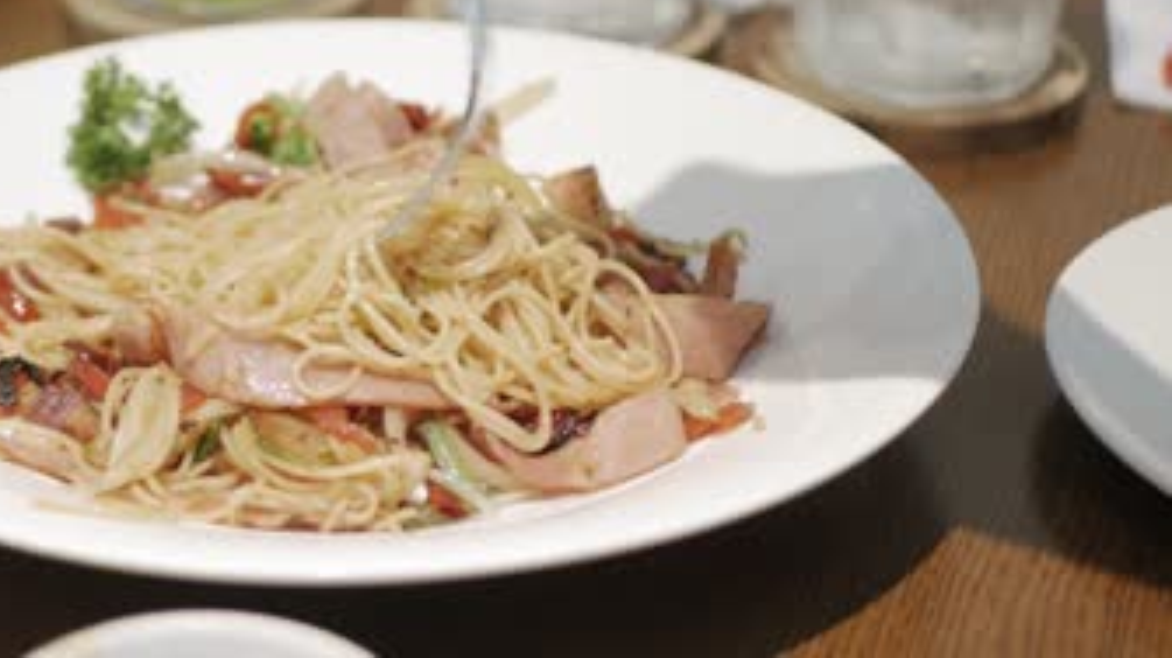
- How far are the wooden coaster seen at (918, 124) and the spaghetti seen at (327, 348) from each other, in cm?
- Approximately 23.8 cm.
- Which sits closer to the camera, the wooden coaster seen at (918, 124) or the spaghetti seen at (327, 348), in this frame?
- The spaghetti.
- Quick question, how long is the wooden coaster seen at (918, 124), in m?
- Approximately 0.103 m.
